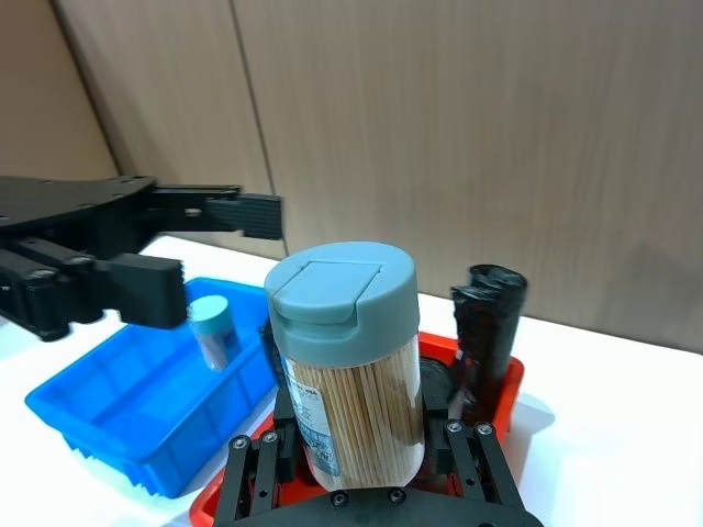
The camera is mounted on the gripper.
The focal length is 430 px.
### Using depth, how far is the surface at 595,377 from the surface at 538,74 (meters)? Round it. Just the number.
0.31

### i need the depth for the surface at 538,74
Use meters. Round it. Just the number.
0.41

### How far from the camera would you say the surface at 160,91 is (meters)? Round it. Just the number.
0.71

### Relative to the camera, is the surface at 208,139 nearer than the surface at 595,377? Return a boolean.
False

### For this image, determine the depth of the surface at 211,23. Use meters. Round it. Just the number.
0.59

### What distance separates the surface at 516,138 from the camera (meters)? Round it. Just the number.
0.45

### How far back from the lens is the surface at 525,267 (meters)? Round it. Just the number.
0.52

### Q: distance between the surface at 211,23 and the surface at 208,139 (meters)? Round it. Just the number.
0.18

